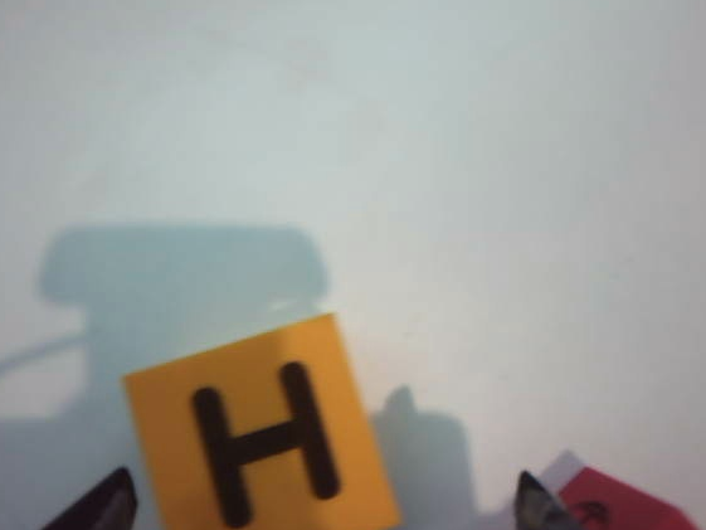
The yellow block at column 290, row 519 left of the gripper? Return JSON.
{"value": true}
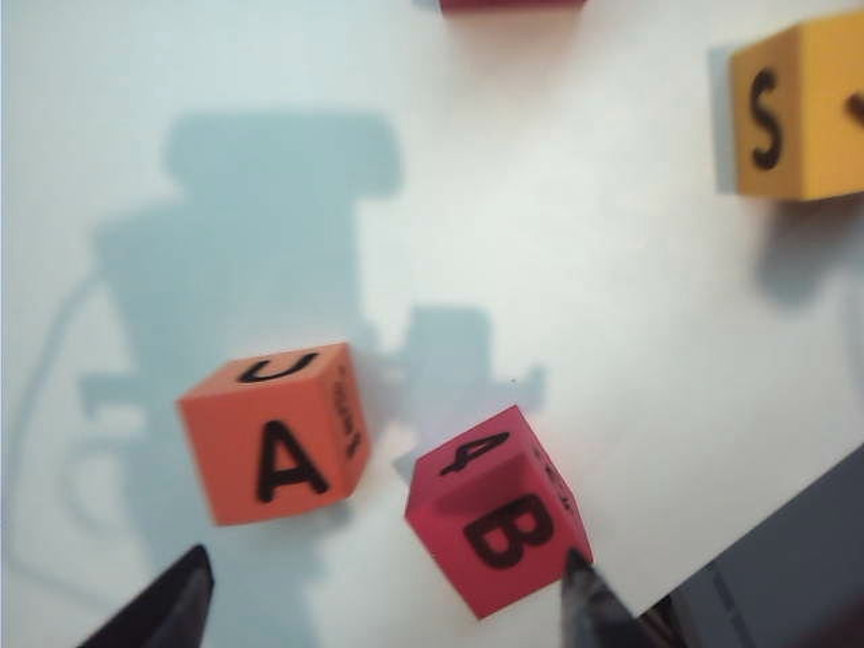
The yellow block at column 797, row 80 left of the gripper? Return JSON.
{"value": false}
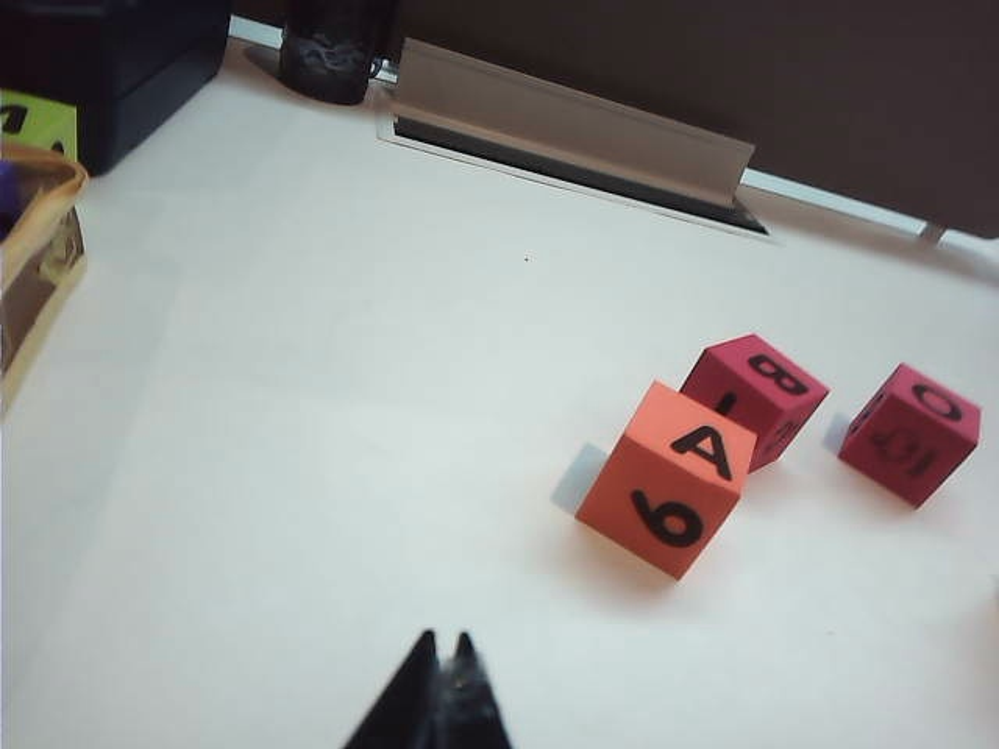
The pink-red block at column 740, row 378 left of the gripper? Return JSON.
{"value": false}
